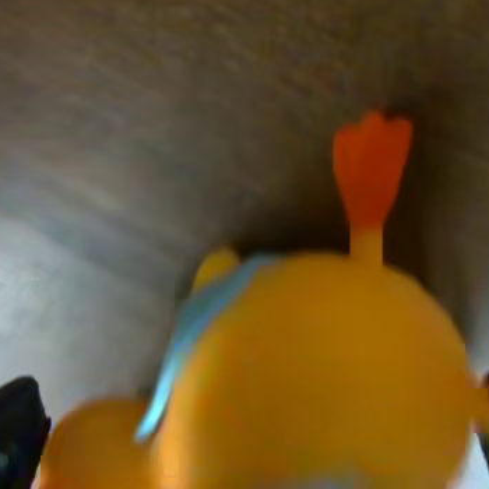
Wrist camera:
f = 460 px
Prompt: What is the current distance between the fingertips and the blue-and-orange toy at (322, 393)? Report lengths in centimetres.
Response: The blue-and-orange toy at (322, 393) lies roughly 3.1 centimetres from the fingertips.

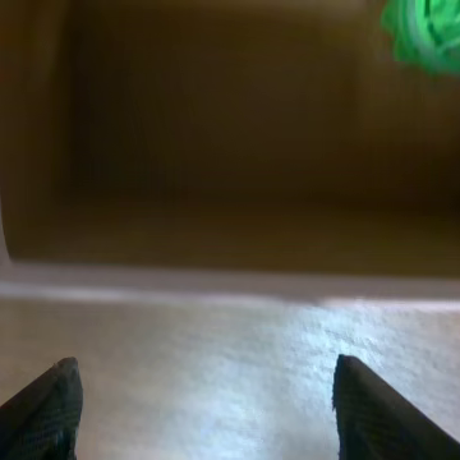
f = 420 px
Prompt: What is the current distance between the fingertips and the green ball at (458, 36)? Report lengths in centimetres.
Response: The green ball at (458, 36) lies roughly 16.3 centimetres from the fingertips.

